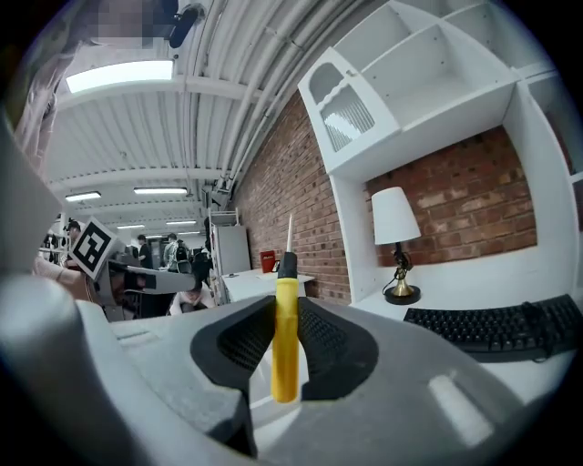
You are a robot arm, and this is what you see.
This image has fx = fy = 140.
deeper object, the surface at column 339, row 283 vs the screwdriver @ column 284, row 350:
The surface at column 339, row 283.
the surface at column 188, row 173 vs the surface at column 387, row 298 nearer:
The surface at column 387, row 298.
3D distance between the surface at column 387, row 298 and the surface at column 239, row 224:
2.80 m.
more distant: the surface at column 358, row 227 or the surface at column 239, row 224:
The surface at column 239, row 224.
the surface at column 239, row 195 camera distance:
2.86 m.
